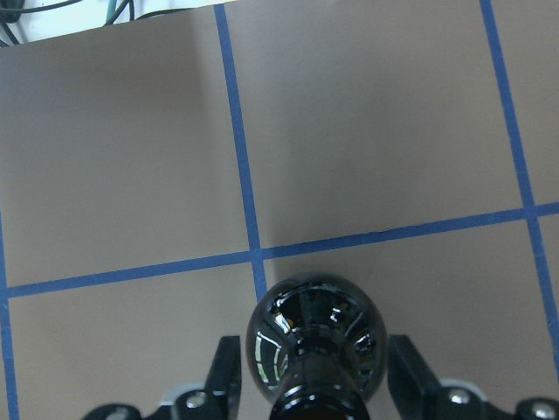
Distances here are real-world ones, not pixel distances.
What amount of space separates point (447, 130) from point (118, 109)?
11.94 inches

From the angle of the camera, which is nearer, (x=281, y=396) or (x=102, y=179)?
(x=281, y=396)

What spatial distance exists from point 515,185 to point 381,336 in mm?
223

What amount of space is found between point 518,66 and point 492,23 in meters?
0.05

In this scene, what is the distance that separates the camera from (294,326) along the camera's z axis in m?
0.19

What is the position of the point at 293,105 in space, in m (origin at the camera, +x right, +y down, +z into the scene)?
(0.009, -0.095, 0.370)

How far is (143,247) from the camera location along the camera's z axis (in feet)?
1.21

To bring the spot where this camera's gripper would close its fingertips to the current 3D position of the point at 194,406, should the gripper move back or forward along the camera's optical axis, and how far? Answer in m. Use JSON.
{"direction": "back", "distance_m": 0.054}

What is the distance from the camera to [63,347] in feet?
1.20

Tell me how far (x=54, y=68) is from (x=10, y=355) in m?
0.27

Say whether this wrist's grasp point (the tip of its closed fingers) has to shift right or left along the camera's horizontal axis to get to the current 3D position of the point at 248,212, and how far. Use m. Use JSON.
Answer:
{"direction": "left", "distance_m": 0.043}

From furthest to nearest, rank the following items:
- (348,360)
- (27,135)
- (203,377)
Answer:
(27,135)
(203,377)
(348,360)

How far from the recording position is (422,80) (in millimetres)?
364

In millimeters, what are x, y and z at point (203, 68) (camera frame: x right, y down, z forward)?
(-74, -132, 379)

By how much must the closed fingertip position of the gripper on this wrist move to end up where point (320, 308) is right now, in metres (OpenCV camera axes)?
(0.006, -0.010, 0.037)

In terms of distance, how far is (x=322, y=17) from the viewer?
1.232ft

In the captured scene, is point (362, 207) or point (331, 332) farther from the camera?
point (362, 207)

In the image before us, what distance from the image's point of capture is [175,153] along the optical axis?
37.4 cm

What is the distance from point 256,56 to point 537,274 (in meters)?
0.31

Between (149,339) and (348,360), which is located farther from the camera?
(149,339)

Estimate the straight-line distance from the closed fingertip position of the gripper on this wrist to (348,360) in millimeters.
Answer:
18

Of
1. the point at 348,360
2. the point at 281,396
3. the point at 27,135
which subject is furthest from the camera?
the point at 27,135

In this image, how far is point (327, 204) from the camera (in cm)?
36.0

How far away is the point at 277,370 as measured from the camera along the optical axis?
0.624ft

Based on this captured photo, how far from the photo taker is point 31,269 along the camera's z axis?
0.37 meters

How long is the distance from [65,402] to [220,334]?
154 mm

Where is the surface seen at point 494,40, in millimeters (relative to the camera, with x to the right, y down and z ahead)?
(190, -152, 362)
